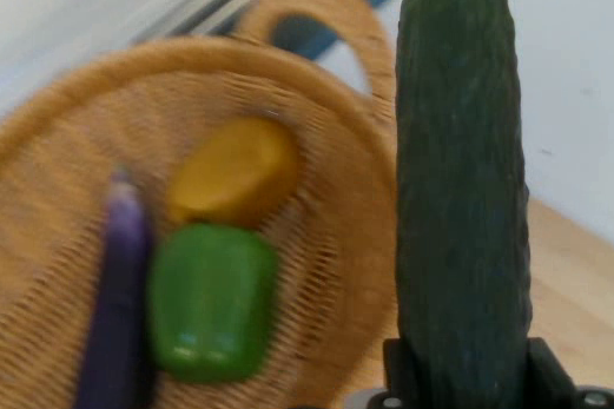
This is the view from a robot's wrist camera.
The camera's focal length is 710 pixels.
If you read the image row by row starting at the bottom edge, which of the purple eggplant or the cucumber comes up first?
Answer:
the purple eggplant
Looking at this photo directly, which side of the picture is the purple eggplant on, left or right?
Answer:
left
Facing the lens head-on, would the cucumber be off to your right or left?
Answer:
left
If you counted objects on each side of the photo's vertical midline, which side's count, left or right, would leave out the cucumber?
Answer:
left
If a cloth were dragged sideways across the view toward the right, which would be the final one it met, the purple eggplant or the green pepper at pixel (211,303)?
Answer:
the green pepper
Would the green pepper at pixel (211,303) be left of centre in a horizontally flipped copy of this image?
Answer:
no
